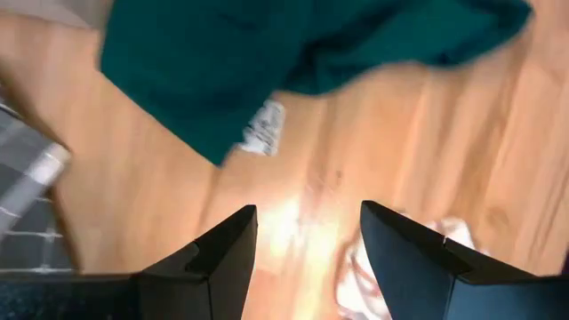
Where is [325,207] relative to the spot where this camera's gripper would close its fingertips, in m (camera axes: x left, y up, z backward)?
(-0.027, -0.023, -0.164)

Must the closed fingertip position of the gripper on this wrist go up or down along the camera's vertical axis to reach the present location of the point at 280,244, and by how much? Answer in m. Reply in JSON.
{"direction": "down", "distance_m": 0.059}

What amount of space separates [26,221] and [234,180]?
0.176 meters

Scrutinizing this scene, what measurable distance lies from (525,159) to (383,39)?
0.184 m

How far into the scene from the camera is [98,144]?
10.38 inches

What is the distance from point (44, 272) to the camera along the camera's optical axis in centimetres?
24.7

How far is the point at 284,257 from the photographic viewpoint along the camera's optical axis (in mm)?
274

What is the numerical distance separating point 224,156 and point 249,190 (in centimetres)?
4.0

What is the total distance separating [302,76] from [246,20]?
0.066 meters

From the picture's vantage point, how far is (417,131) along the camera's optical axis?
0.273 m

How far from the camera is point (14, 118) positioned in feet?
0.772

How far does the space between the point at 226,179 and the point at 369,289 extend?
0.530 feet

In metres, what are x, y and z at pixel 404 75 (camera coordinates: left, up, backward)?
(-0.110, 0.083, -0.270)

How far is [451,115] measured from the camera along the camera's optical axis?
27.3cm

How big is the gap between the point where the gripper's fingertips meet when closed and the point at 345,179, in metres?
0.169

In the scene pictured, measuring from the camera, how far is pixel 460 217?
0.278 meters

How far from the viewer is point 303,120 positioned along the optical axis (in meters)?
0.269

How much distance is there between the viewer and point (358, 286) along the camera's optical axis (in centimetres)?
25.2

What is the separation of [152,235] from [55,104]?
0.149 meters

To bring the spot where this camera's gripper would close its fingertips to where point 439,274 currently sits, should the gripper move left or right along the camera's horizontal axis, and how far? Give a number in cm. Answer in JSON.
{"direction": "right", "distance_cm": 2.3}

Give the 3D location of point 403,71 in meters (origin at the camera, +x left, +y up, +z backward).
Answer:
(-0.109, 0.086, -0.269)

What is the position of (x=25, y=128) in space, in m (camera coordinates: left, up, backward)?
(0.217, 0.029, -0.236)
